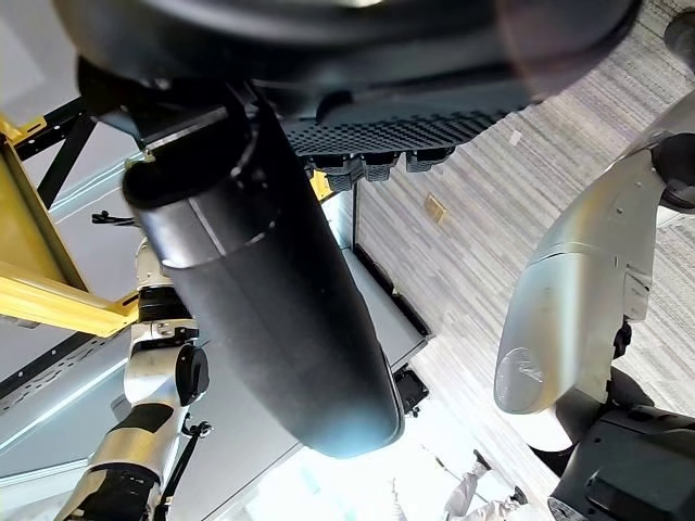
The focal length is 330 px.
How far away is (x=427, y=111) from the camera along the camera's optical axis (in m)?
0.07

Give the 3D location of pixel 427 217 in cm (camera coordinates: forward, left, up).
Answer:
(150.0, -36.9, 23.3)

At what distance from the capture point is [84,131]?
677 millimetres

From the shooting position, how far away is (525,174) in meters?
0.92

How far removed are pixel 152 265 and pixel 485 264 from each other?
123.4cm

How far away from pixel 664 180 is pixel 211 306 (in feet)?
1.63

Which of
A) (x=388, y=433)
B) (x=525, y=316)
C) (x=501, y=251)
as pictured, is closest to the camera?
(x=388, y=433)

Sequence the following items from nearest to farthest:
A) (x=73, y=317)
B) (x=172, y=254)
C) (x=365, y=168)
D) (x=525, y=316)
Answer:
(x=172, y=254) → (x=365, y=168) → (x=525, y=316) → (x=73, y=317)

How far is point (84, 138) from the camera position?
0.69 meters

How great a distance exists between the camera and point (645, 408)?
0.750 feet

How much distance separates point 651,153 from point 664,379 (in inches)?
34.96

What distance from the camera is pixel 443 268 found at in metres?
1.66

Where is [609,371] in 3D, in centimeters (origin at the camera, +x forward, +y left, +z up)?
(26.0, -20.9, -8.3)

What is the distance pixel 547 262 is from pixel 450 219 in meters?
1.09

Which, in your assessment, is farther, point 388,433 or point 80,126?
point 80,126

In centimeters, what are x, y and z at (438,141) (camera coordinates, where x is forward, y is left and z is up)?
(9.0, -2.5, 3.5)

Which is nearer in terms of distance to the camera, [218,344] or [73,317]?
[218,344]

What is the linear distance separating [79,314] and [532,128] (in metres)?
1.01

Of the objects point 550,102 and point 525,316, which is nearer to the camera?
point 525,316

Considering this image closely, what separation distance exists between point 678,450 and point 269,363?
250 mm

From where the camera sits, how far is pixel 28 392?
0.55m

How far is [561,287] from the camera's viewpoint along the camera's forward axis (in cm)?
28.7

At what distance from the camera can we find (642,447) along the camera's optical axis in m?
0.20
